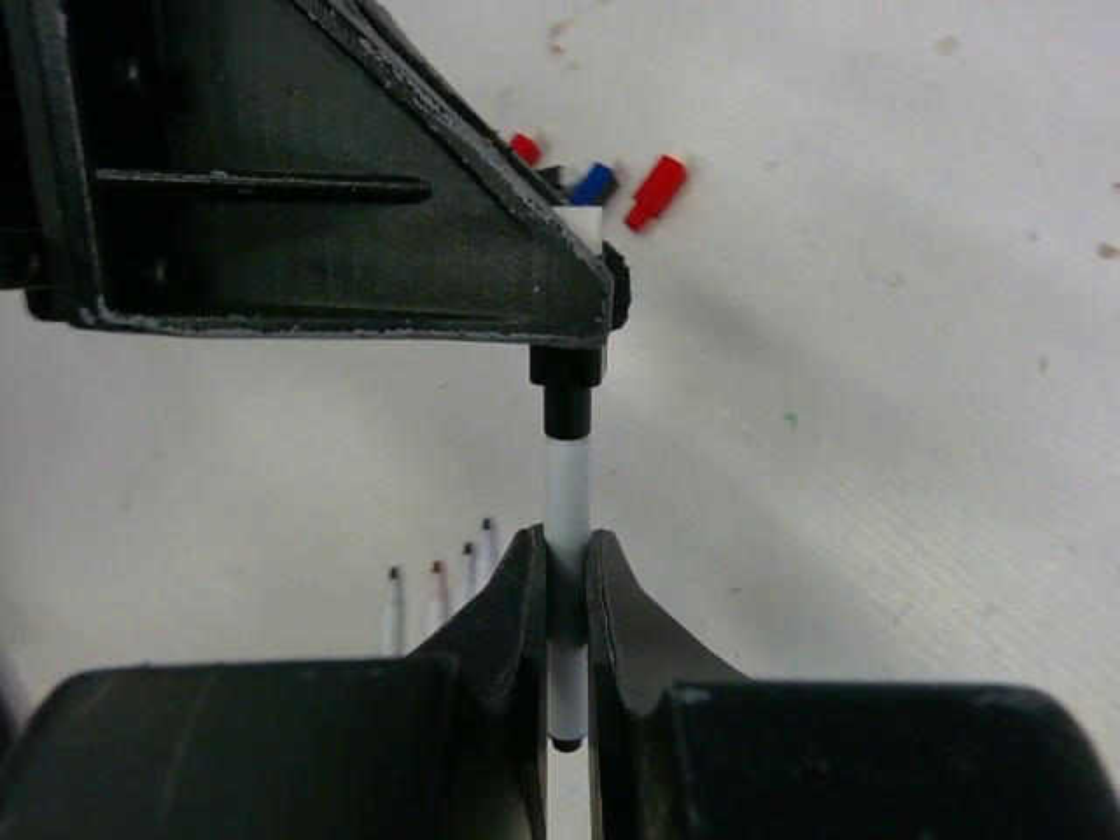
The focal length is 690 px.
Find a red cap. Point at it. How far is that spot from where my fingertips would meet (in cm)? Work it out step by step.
Where the fingertips would meet: pixel (567, 514), depth ≈ 14.9 cm
Red cap: pixel (667, 175), depth ≈ 30.1 cm
Forward = object depth - fingertip depth = 30.1 - 14.9 = 15.2 cm
Right of the fingertips ≈ 4.2 cm
Down from the fingertips ≈ -13.0 cm
Straight-line distance = √(forward² + right² + down²) = √(15.2² + 4.2² + (-13.0)²) = 20.4 cm
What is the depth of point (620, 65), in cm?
33.3
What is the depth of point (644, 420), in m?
0.290
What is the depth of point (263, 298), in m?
0.111
